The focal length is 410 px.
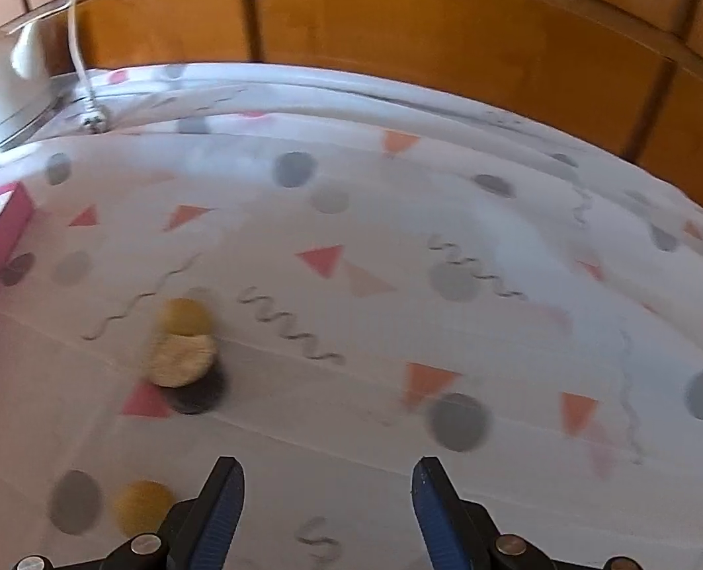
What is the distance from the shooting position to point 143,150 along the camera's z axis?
288 millimetres

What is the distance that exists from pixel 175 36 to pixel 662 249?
50.7 centimetres

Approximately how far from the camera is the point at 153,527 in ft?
0.403

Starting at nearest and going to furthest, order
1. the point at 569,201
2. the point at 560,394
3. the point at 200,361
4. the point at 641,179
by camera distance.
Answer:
the point at 200,361 → the point at 560,394 → the point at 569,201 → the point at 641,179

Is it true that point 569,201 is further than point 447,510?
Yes

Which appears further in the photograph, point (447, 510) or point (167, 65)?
point (167, 65)

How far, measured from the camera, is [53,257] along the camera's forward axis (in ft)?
0.757

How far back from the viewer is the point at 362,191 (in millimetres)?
273

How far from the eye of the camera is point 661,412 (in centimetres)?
17.8

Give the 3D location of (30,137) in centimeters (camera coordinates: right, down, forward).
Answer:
(-39.0, -21.0, 37.1)

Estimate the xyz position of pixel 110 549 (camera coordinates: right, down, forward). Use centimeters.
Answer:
(-10.4, 10.9, 12.4)

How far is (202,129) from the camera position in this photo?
290mm

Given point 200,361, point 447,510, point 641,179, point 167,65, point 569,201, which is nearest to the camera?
point 447,510

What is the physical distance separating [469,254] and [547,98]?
0.661ft

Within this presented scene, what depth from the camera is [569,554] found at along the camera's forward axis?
0.136m

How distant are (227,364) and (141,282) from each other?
83 millimetres

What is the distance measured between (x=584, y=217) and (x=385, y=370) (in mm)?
180

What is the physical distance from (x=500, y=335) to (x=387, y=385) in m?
0.072

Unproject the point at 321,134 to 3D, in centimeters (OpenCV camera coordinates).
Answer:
(-2.0, -11.0, 28.0)

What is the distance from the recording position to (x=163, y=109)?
1.187 feet

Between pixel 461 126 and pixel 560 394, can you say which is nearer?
pixel 560 394

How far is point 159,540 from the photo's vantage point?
65 millimetres

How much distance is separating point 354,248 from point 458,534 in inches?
7.41
